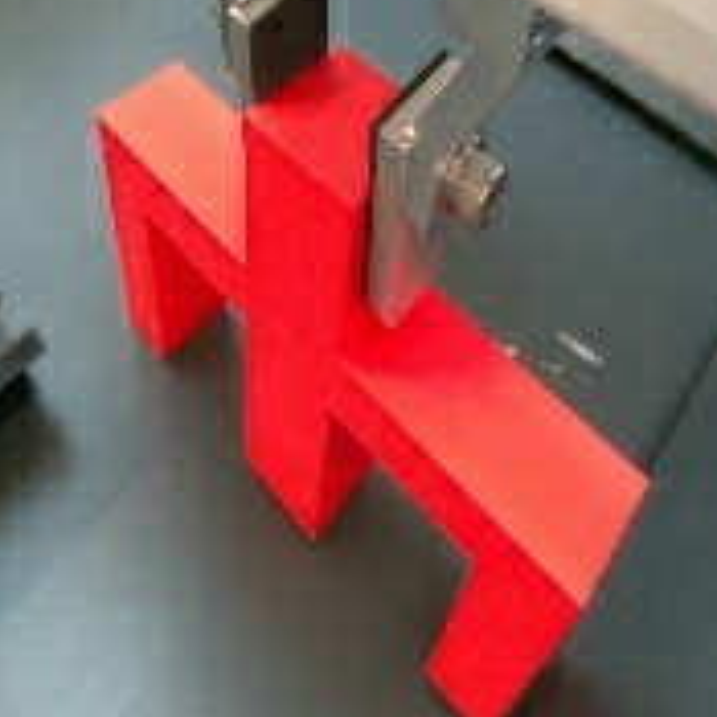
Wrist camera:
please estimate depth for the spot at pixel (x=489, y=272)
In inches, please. The depth is 10.4 inches.
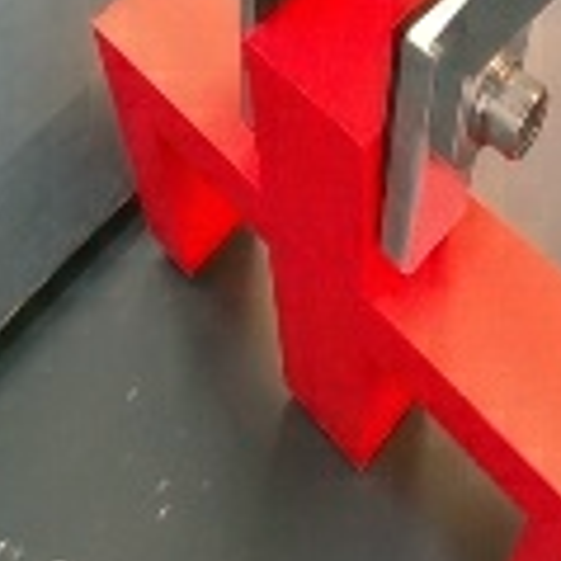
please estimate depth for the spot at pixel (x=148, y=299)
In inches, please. The depth is 9.4 inches.
